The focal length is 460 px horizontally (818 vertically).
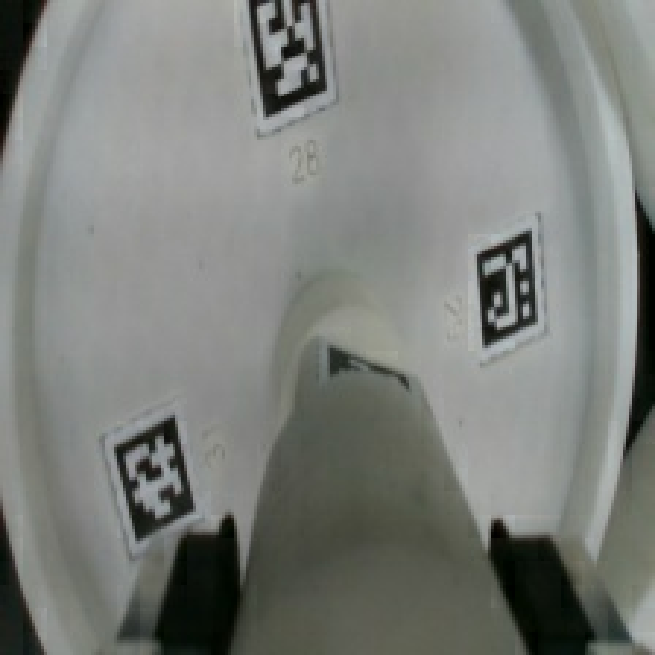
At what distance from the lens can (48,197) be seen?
0.13 metres

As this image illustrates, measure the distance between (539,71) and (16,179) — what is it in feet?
0.50

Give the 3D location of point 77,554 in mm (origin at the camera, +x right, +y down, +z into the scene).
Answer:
(-80, 41, 146)

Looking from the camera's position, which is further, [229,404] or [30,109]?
[229,404]

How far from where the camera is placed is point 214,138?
0.14 meters

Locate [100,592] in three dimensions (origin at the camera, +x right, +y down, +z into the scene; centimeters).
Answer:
(-7.5, 4.9, 15.0)

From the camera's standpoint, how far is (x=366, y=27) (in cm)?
13.9

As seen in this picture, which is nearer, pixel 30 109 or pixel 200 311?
pixel 30 109

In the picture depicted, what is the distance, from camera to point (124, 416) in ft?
0.47

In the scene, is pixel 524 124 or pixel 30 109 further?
pixel 524 124

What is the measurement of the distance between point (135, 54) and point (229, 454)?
2.90 inches

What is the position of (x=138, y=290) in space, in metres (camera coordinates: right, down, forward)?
(-0.058, -0.005, 0.140)

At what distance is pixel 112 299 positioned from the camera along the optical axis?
139 mm

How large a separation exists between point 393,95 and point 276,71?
0.119 ft

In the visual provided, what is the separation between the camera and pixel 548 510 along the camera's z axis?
17.3 cm

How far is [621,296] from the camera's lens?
15.5 centimetres

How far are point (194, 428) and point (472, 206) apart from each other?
3.92 inches

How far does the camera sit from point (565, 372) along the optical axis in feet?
0.55

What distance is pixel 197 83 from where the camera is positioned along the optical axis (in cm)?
13.4

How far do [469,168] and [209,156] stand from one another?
0.08 m

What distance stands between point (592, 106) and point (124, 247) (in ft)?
0.48
